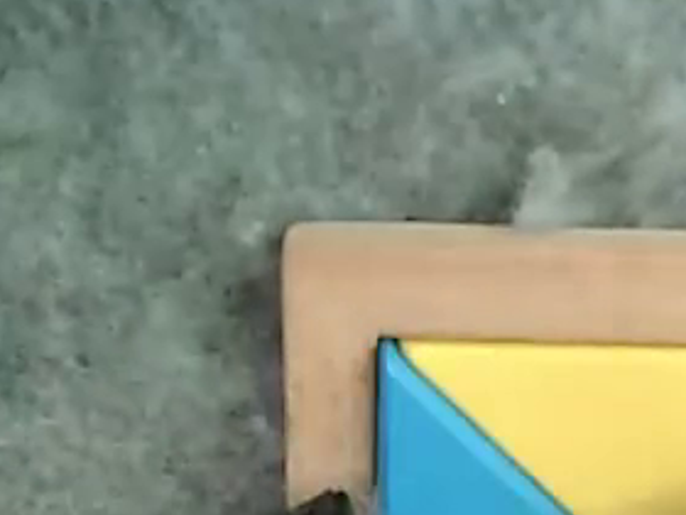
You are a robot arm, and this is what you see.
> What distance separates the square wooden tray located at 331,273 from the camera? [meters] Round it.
0.11
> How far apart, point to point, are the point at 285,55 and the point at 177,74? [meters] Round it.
0.01
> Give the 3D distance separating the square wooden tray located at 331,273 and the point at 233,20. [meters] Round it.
0.03
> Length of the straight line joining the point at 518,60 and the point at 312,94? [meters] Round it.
0.02
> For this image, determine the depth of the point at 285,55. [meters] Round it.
0.11
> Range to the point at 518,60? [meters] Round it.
0.11
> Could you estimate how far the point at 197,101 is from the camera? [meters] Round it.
0.12
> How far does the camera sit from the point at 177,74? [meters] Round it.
0.11
